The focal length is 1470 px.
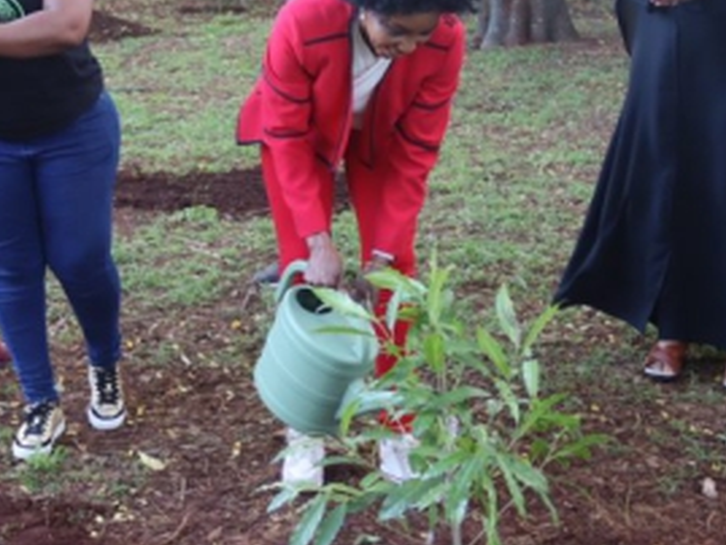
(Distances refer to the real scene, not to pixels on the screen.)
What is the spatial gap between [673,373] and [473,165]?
317 centimetres

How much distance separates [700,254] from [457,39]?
132 centimetres

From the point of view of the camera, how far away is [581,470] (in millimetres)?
4243

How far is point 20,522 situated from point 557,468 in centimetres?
153

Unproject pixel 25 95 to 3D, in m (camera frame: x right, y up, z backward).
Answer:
(-0.92, 0.48, -3.97)

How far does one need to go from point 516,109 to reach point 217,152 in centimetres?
217

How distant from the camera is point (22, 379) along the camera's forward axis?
14.0ft

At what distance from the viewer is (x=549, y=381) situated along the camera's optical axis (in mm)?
4938

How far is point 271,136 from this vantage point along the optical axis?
13.0 feet

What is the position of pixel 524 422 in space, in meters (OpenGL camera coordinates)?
(0.35, -0.32, -3.19)

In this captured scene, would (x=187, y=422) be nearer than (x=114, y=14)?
Yes

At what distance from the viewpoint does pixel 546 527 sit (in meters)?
3.86

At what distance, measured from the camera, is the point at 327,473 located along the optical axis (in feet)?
13.8

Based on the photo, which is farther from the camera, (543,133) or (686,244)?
(543,133)

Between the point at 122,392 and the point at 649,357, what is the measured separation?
1.78m

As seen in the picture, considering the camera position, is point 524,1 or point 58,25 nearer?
point 58,25

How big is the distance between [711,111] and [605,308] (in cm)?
77

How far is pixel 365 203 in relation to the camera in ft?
13.9

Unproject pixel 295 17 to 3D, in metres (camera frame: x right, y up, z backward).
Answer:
(-0.17, 0.66, -3.80)

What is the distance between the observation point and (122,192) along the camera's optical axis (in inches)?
295

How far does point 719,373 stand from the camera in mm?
5046

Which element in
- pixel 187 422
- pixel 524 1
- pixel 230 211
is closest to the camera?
pixel 187 422

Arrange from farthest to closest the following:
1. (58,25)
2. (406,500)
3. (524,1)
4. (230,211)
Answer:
(524,1)
(230,211)
(58,25)
(406,500)
